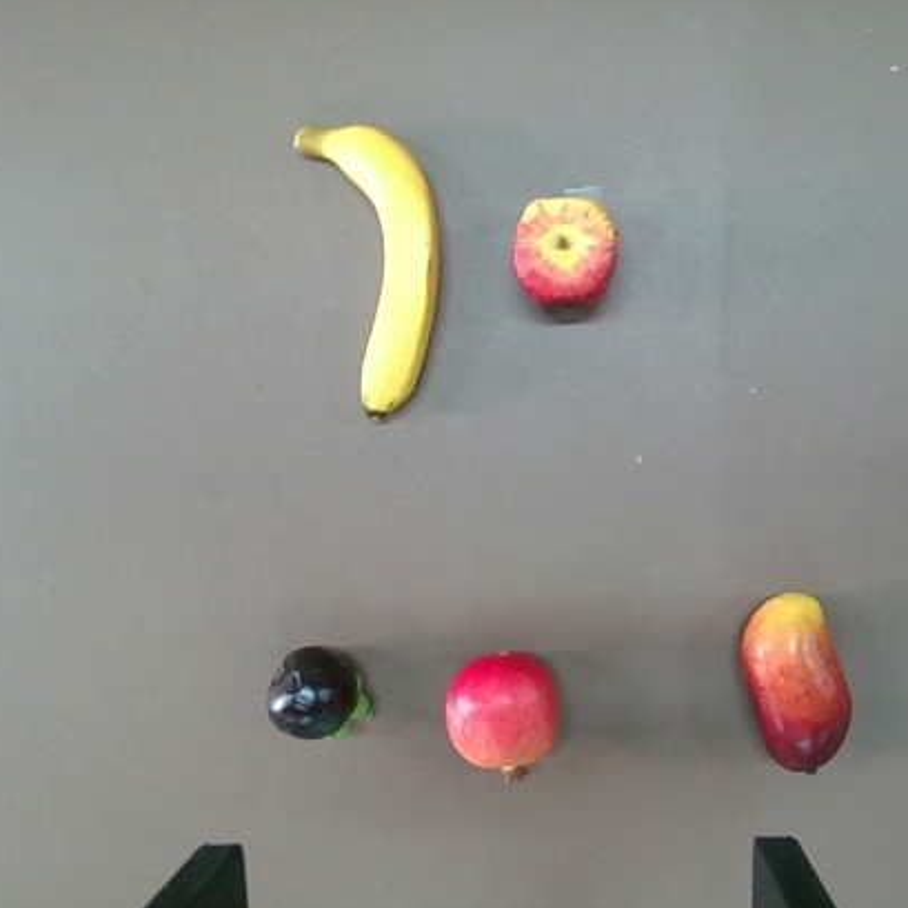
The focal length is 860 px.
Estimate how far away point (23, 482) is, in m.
0.61
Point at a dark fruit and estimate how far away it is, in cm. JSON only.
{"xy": [314, 693], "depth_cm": 56.8}
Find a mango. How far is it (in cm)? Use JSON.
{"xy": [795, 682], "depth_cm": 55.6}
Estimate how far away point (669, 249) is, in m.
0.57
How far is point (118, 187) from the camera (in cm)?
57.4
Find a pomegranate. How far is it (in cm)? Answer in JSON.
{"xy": [505, 711], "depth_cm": 55.4}
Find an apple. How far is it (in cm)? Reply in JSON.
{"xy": [567, 251], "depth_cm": 51.3}
